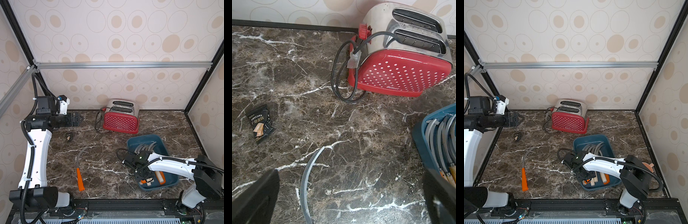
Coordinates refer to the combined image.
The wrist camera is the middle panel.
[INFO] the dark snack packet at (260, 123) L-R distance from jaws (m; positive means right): -0.224
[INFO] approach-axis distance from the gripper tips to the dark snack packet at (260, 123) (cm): 23.1
